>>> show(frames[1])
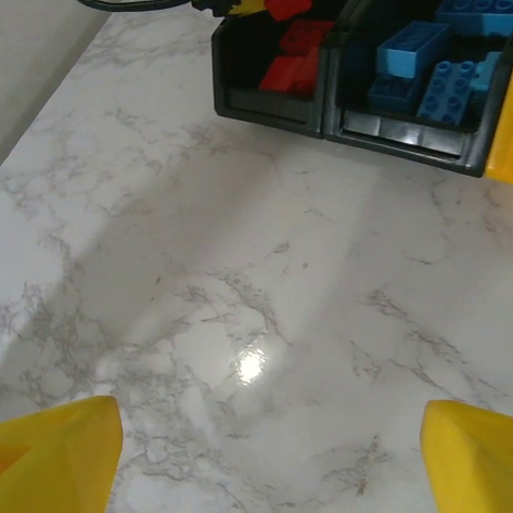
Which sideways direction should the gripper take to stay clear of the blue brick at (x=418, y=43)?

Left

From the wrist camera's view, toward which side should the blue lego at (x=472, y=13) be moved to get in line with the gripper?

Left

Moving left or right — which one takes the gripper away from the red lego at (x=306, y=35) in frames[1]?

Left

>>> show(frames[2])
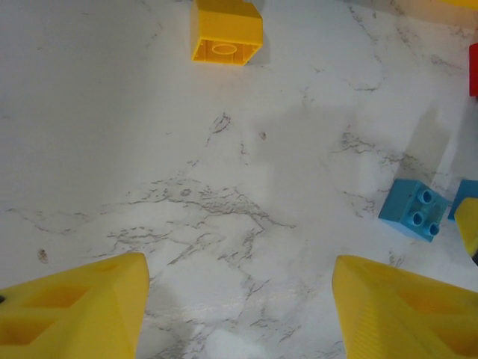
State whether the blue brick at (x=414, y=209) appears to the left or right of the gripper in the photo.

Right

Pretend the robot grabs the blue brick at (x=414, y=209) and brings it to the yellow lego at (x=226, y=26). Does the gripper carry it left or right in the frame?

Left

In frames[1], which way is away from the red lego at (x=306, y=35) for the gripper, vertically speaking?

Down

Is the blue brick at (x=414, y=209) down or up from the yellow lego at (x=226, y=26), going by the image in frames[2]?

Down

